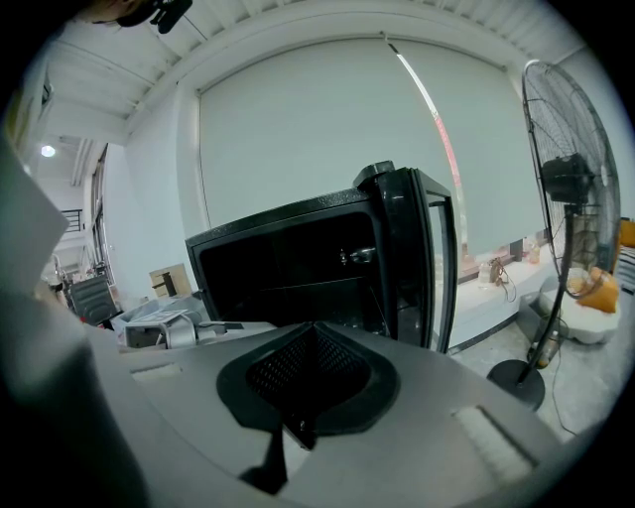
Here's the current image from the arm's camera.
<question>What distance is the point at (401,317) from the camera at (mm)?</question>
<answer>~164 mm.</answer>
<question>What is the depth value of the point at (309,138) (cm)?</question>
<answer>~73.8 cm.</answer>
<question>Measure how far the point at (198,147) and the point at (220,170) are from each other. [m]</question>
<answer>~0.376 m.</answer>
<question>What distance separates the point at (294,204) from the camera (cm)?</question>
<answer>~19.9 cm.</answer>
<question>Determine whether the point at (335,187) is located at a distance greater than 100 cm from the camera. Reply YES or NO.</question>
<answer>NO.</answer>
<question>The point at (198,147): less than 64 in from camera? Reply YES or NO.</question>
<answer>YES.</answer>
